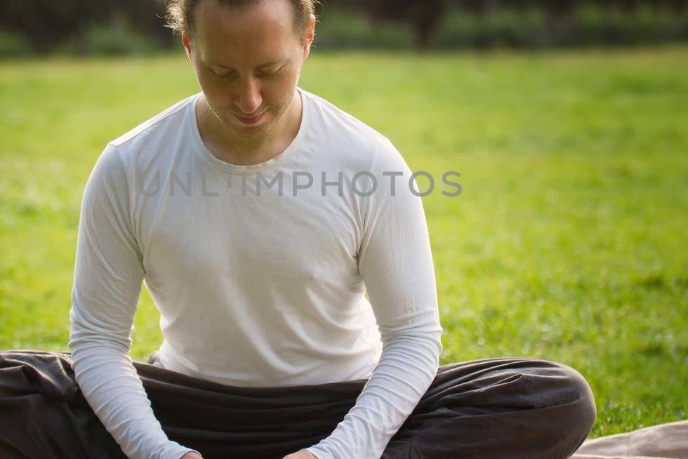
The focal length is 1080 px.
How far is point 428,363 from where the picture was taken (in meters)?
3.13

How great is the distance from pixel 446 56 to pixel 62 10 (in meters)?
13.2

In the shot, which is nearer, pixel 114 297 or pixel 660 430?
pixel 114 297

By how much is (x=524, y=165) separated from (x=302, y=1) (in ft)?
26.6

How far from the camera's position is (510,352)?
5.28 meters

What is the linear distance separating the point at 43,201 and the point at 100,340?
241 inches

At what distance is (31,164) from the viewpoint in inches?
423

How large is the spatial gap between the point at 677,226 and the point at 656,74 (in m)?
10.2

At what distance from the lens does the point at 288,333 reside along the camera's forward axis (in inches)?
125

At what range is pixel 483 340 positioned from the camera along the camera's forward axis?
215 inches

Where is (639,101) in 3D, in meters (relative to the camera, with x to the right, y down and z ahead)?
(4.03, -1.75, 14.87)

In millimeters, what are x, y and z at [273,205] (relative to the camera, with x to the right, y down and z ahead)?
(-201, -67, 3070)

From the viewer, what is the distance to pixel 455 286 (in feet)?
21.4

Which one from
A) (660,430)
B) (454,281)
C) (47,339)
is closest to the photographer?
(660,430)

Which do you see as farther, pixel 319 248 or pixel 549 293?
pixel 549 293

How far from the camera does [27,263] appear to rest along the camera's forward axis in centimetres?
710

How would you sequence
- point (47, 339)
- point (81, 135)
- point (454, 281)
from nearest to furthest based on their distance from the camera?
point (47, 339) → point (454, 281) → point (81, 135)

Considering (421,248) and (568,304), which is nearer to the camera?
(421,248)

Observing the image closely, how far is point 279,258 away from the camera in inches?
120

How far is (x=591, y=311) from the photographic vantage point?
233 inches

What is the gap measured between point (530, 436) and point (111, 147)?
59.3 inches

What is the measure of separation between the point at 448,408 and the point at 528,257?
3.99 meters

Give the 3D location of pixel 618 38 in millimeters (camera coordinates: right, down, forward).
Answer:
(6529, -4547, 25844)
